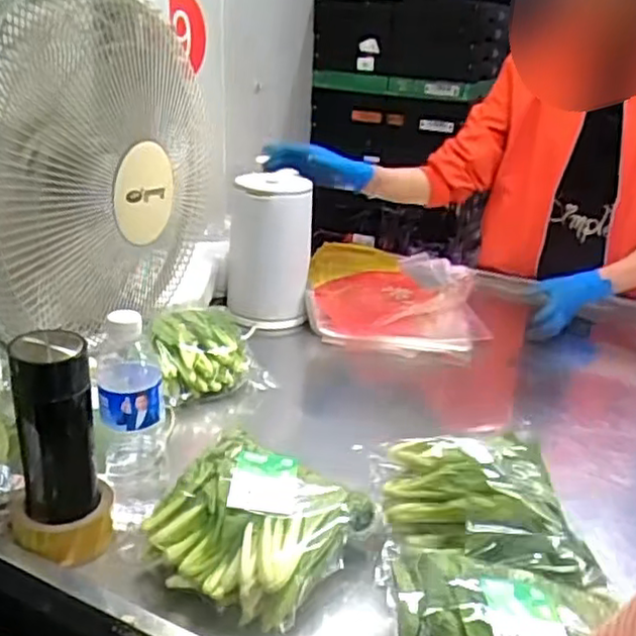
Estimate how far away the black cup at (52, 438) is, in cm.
65.8
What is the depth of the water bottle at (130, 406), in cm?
69.8
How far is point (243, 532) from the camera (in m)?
0.633
